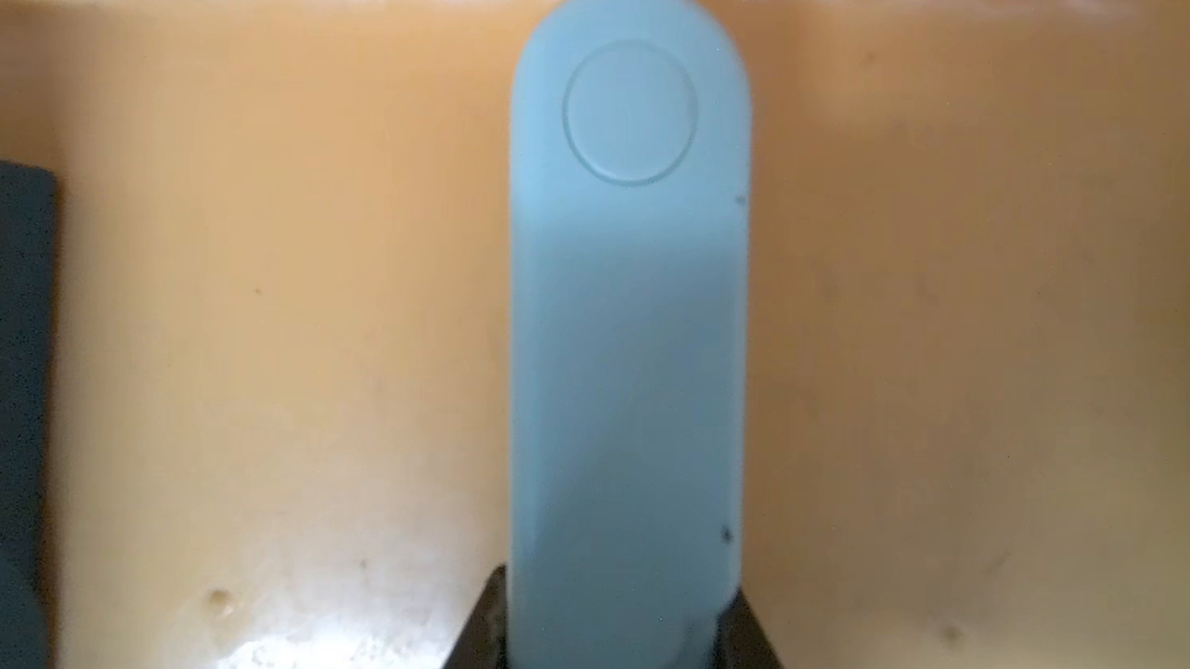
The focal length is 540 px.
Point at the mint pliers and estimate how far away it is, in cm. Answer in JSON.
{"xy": [629, 310], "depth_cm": 6.7}
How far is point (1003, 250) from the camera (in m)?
0.09
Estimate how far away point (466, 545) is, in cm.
9.4
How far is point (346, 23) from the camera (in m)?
0.09
